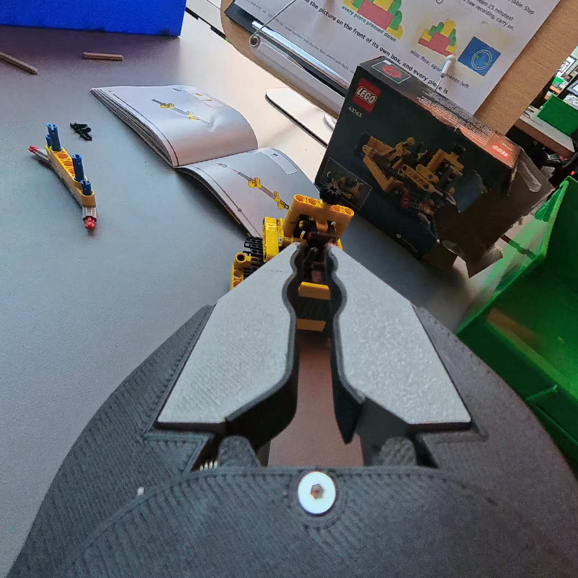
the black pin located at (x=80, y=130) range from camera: 0.257 meters
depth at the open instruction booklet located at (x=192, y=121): 0.294 meters
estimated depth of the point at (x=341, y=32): 0.312 meters
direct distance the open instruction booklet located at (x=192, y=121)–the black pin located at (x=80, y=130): 0.088 meters
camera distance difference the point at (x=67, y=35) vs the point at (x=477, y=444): 0.288 meters
